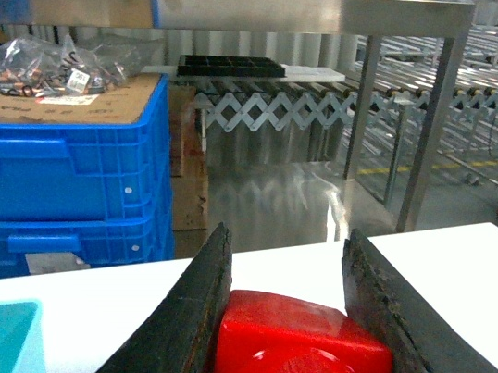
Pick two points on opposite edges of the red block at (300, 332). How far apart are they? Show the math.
True size: about 3.0 cm
Edge pixels: (219, 332), (368, 332)
Apparent size = 368 - 219 = 149 px
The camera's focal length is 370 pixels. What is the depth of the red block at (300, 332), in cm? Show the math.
Depth = focal length * true size / apparent size = 370 * 3.0 / 149 = 7.4 cm
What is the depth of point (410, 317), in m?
0.067
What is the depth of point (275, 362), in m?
0.069
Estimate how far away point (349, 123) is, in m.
1.554
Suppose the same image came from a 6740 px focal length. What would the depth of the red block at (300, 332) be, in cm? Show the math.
Depth = focal length * true size / apparent size = 6740 * 3.0 / 149 = 135.7 cm
